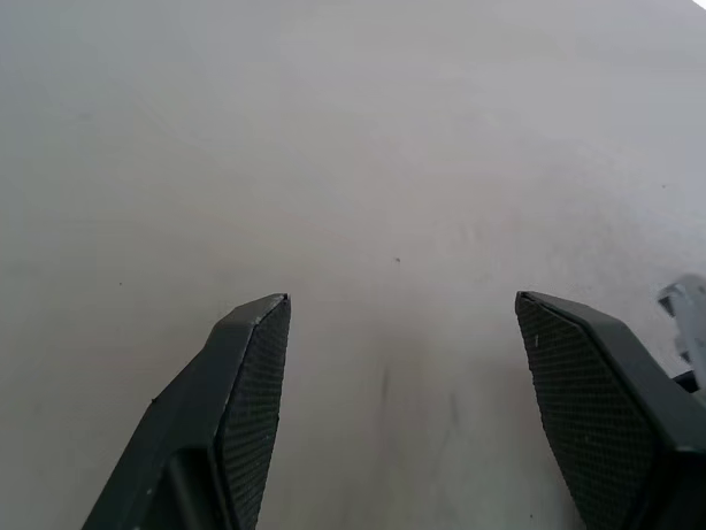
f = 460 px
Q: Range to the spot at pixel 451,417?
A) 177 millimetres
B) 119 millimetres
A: B)
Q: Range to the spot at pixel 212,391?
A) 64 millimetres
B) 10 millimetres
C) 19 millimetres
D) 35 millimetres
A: A)
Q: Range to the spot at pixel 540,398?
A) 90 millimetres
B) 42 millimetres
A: A)
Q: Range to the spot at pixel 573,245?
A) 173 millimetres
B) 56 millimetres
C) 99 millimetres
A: A)
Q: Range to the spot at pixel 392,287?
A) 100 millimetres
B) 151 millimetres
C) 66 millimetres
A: B)
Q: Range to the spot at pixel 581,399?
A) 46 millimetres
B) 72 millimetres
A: B)
